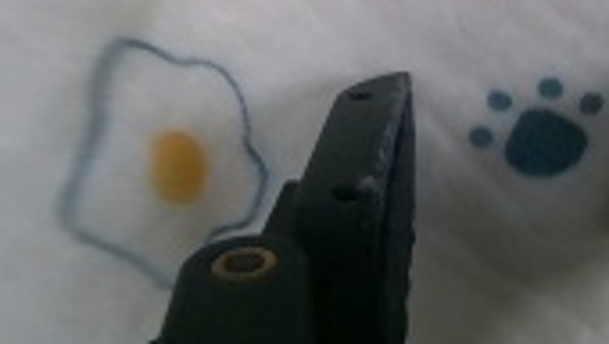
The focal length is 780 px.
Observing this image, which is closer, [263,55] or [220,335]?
[220,335]

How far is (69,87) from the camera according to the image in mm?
112

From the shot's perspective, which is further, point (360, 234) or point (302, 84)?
point (302, 84)

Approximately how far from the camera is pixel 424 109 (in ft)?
0.351

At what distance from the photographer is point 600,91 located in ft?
0.336

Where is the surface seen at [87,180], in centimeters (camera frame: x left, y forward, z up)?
(3.0, 11.9, -0.1)

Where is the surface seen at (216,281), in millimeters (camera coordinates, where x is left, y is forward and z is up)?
(7, 72, -9)

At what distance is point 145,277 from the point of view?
0.121 metres

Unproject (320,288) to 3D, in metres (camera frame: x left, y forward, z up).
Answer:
(-0.002, 0.076, -0.011)

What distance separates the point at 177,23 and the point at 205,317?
0.205ft

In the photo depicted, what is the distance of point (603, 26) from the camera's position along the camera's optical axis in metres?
0.098

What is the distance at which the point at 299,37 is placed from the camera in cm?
12.3

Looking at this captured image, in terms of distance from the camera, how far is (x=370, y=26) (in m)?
0.108

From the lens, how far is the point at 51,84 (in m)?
0.112

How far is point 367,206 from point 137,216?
2.24 inches

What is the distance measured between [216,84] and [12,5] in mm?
33

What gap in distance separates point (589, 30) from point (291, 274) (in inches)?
2.17

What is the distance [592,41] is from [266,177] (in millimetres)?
51

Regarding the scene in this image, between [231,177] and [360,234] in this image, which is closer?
[360,234]

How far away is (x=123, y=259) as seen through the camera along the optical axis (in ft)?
0.401

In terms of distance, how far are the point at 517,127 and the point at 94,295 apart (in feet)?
0.212
